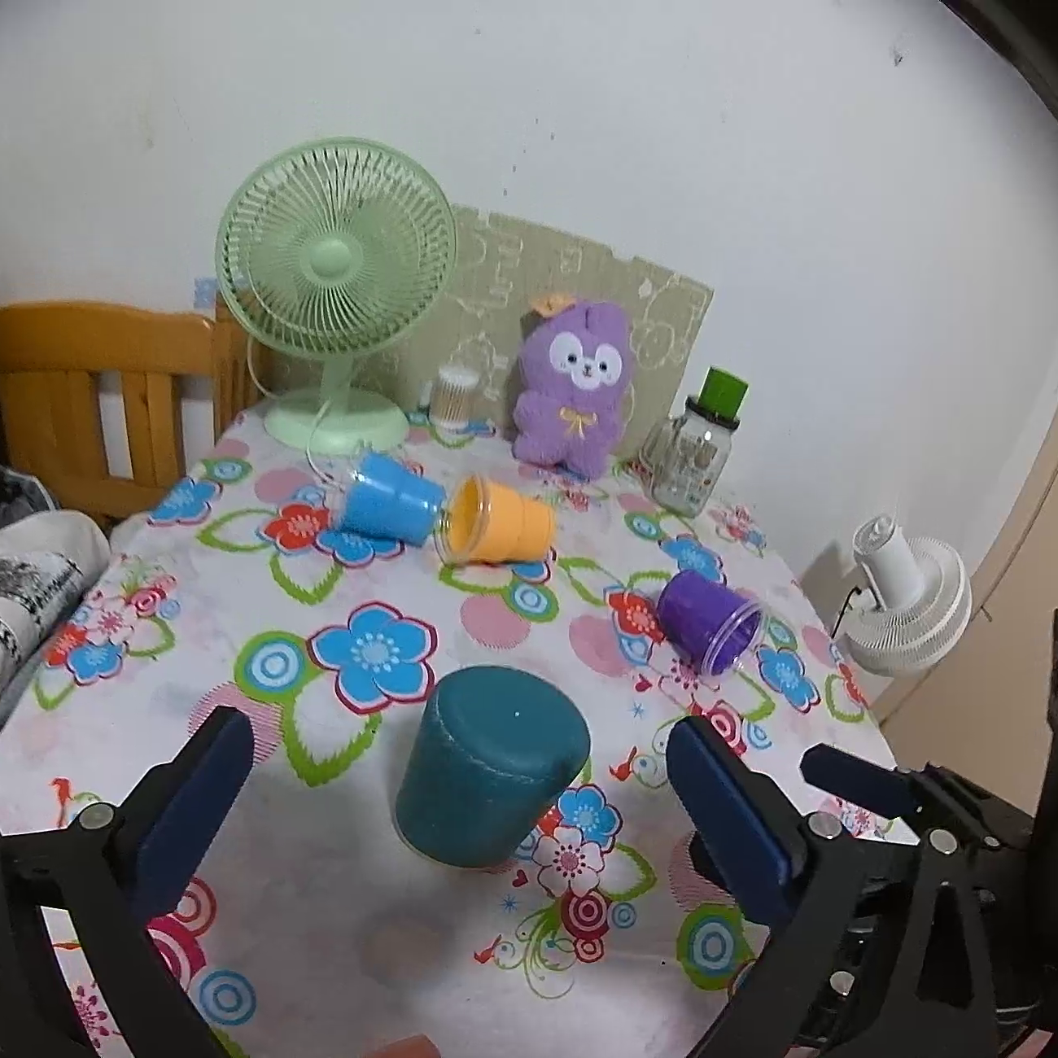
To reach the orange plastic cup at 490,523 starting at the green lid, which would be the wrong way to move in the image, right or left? right
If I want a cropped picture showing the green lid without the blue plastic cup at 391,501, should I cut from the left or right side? left
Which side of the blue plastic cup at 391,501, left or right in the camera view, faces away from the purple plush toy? left
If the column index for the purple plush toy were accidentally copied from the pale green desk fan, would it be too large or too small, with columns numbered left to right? too small
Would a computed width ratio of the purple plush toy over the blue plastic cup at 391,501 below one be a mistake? yes
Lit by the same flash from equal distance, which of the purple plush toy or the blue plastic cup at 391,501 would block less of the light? the blue plastic cup
